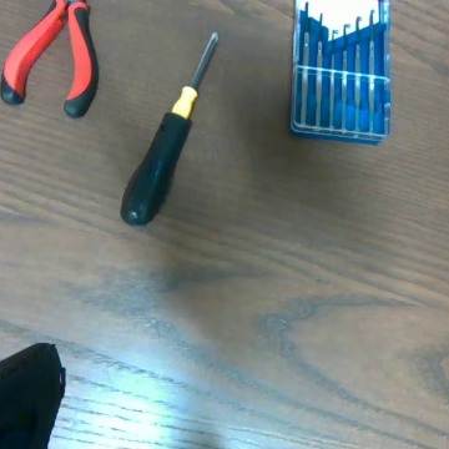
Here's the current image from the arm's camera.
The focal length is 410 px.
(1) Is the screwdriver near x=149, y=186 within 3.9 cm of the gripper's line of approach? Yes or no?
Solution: No.
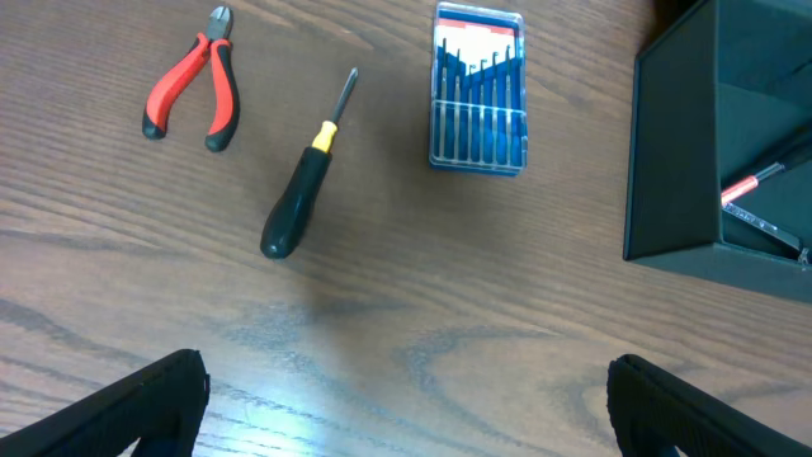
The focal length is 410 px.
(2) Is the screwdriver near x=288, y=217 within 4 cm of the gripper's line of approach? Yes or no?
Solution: No.
